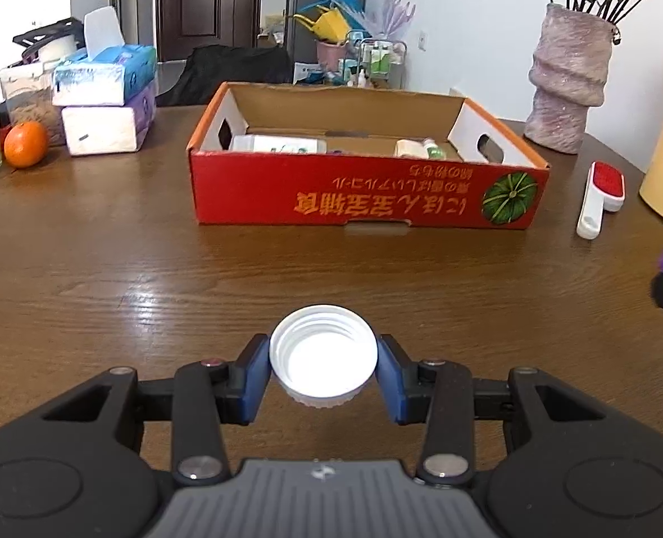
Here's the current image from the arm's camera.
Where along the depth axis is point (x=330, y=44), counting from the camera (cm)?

241.9 centimeters

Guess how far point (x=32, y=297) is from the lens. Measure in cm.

26.2 centimeters

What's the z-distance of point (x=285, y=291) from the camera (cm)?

29.8 centimeters

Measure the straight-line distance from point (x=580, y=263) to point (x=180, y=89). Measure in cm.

166.3 centimeters

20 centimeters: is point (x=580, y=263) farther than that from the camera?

Yes

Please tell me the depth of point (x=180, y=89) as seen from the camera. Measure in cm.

156.0 centimeters

